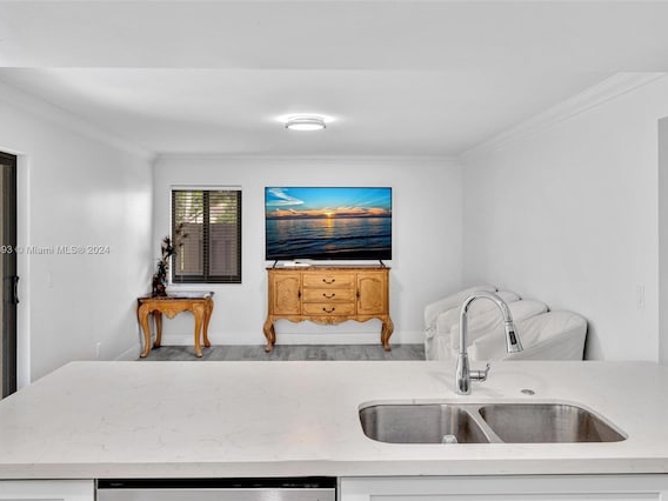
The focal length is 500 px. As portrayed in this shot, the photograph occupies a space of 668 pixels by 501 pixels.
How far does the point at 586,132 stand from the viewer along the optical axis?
3414mm

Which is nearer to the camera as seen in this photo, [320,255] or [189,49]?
[189,49]

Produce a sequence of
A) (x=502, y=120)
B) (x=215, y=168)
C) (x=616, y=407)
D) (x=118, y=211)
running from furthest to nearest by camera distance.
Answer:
1. (x=215, y=168)
2. (x=118, y=211)
3. (x=502, y=120)
4. (x=616, y=407)

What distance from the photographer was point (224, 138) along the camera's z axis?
196 inches

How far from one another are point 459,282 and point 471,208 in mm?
993

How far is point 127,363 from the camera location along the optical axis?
204 cm

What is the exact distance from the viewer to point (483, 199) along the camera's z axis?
546cm

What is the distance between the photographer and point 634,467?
1.22 meters

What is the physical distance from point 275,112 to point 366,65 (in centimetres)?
215

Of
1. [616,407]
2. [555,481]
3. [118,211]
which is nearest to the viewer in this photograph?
[555,481]

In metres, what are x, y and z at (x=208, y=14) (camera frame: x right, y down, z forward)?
(-0.36, -0.67, 1.42)

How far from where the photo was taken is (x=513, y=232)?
4629 millimetres

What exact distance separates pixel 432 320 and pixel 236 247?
261 centimetres

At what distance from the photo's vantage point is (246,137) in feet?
16.1

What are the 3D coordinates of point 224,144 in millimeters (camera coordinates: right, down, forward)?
(-1175, -1137, 5315)

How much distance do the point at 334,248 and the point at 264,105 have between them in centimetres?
284

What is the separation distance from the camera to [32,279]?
11.7 ft

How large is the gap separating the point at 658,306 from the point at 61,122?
14.1 feet

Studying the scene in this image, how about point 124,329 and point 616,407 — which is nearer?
point 616,407

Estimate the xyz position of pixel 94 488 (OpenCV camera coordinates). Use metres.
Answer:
(-0.59, 0.59, 1.23)

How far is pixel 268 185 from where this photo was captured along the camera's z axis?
20.4ft

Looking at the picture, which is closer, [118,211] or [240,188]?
[118,211]

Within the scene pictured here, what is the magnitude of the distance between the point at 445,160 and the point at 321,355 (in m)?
2.86
